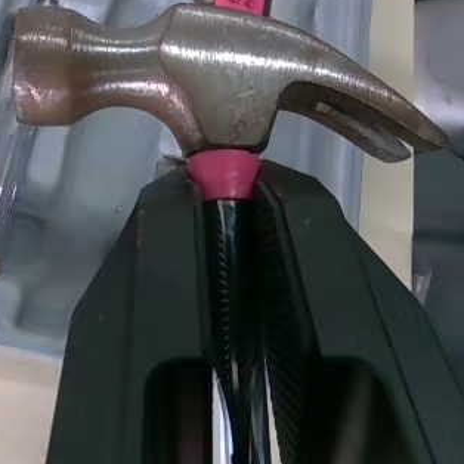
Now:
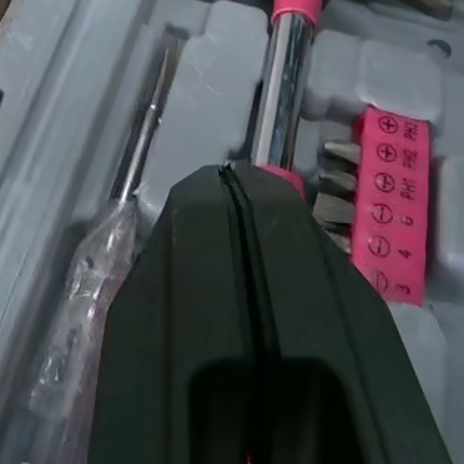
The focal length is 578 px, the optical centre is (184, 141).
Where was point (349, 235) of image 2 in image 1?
hidden
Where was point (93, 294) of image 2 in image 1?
hidden
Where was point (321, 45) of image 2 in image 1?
out of view
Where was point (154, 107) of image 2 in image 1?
out of view
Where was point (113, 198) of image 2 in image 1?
[40, 0]
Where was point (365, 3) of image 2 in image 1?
out of view
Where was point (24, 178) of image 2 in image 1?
out of view
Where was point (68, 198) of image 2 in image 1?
out of view
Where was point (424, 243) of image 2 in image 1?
hidden
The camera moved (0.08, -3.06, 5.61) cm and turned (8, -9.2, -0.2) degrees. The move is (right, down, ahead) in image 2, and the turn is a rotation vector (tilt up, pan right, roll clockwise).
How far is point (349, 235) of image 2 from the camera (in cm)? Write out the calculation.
Same point in image 1: hidden, so can't triangulate
Depth by eye ≈ 12.8 cm
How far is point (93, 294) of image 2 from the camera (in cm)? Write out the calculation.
Same point in image 1: hidden, so can't triangulate
Depth by eye ≈ 11.8 cm
